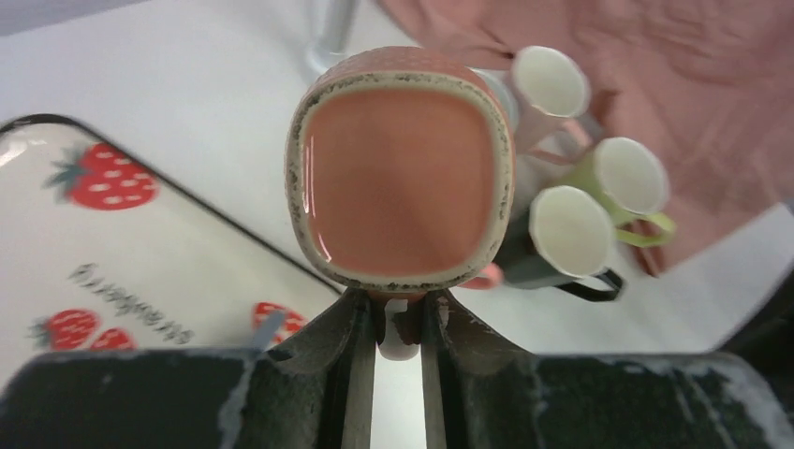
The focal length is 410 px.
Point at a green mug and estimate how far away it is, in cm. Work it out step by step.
Location: (619, 172)
Opposite edges: (585, 154), (675, 228)
Size in the image = √((675 − 585)² + (228 − 154)²) = 117 px
True size ≈ 11.8 cm
Depth = focal length × true size / size in the image = 410 × 11.8 / 117 = 41.4 cm
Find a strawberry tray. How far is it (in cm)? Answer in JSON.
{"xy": [133, 271], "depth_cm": 34.3}
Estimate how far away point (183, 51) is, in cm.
42.0
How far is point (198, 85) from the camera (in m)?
0.41
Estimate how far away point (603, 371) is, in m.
0.03
